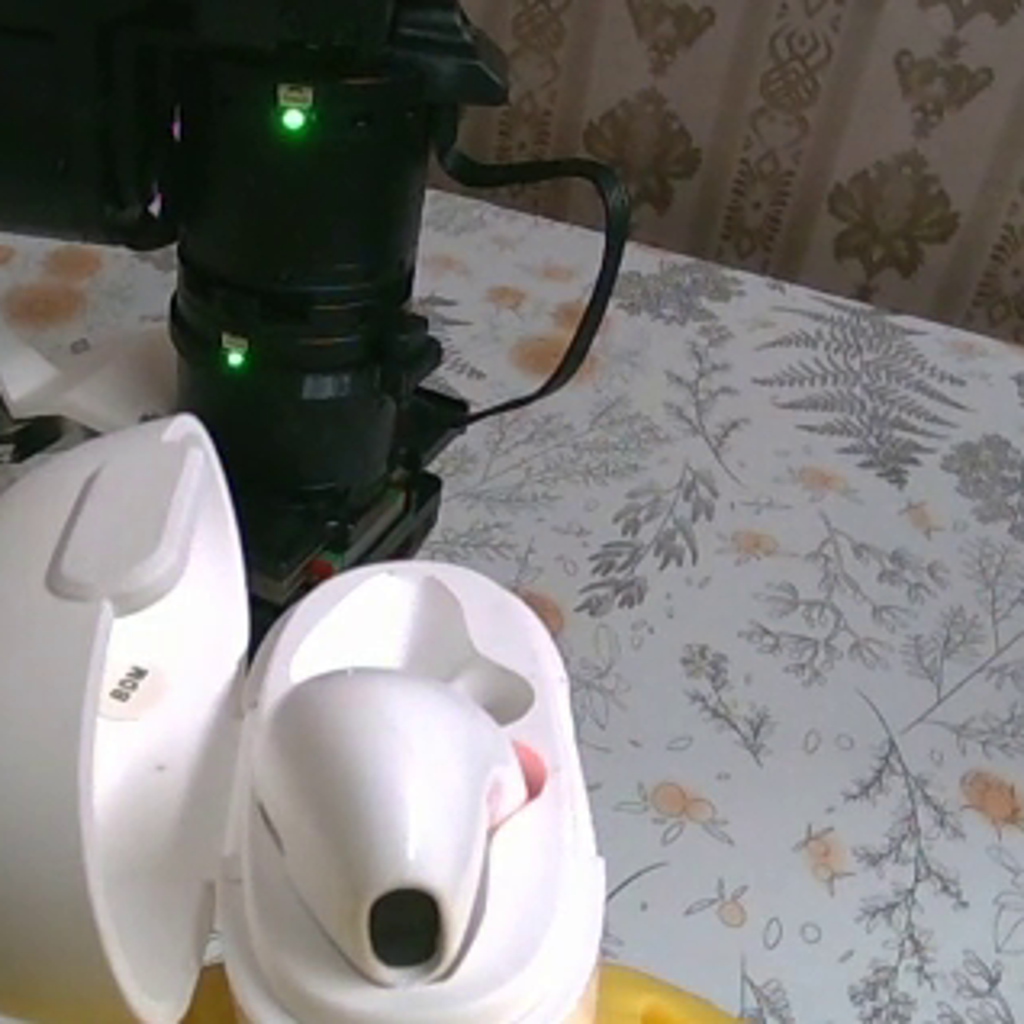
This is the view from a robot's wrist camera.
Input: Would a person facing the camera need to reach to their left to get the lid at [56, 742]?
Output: no
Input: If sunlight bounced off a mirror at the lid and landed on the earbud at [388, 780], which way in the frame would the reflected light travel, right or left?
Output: right
